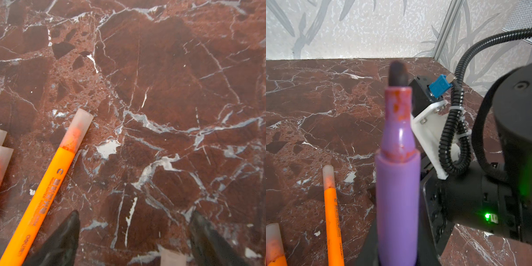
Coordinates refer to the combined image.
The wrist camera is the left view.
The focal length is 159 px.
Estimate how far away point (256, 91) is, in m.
0.128
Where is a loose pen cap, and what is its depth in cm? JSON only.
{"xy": [172, 258], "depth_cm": 10.8}
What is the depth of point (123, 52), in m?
0.168
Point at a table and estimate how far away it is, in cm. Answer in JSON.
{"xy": [182, 82], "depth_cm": 14.4}
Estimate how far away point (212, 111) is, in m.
0.131
